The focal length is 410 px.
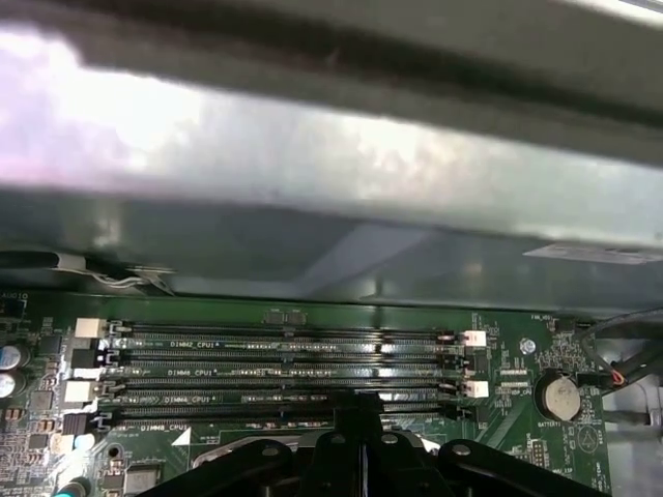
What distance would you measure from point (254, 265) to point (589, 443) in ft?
0.630

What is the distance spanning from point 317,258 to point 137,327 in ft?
0.283

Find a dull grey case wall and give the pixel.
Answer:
(332, 207)

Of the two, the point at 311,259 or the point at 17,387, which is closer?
the point at 311,259

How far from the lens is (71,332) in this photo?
0.151m

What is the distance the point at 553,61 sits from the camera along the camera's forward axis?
0.093ft

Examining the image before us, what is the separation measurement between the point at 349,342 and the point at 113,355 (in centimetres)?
9.1

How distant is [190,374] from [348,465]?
3.50 inches

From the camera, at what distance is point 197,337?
161mm

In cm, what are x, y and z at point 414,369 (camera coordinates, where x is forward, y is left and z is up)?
(18.1, -3.7, -5.1)

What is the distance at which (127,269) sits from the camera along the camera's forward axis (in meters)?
0.134

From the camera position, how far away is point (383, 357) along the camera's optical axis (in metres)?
0.178

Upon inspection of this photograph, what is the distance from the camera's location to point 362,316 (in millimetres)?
180

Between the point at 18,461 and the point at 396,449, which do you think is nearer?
the point at 396,449

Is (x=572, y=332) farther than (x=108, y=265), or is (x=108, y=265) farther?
(x=572, y=332)

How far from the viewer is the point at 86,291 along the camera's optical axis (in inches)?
6.01

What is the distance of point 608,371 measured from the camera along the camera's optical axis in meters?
0.189

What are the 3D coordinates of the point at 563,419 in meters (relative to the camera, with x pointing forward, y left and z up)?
(0.191, -0.109, -0.078)
